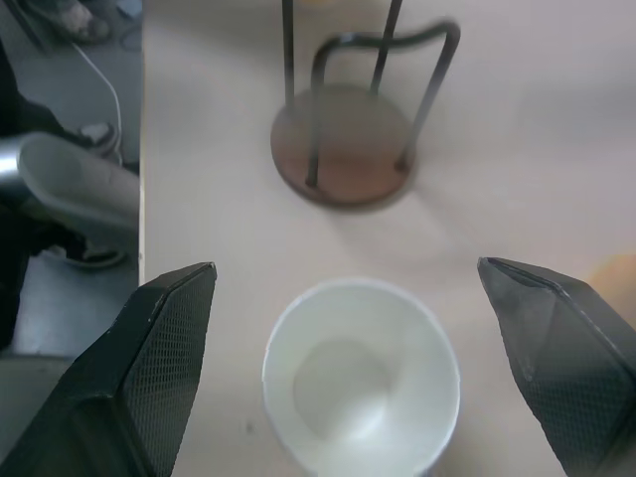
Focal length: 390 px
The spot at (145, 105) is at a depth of 30.2 cm.
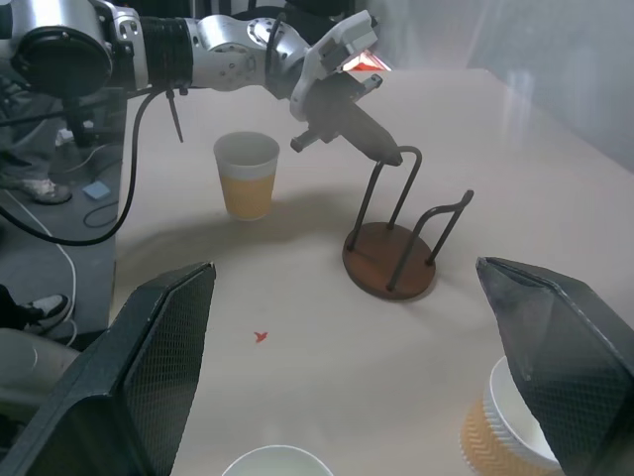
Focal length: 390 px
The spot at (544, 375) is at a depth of 7.6 cm.
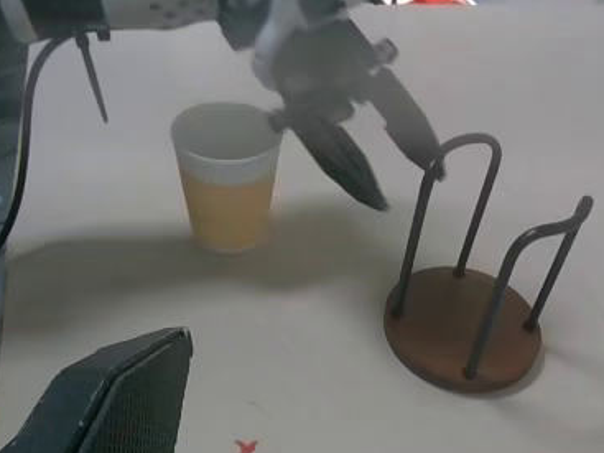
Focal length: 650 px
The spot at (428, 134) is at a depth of 39.6 cm.
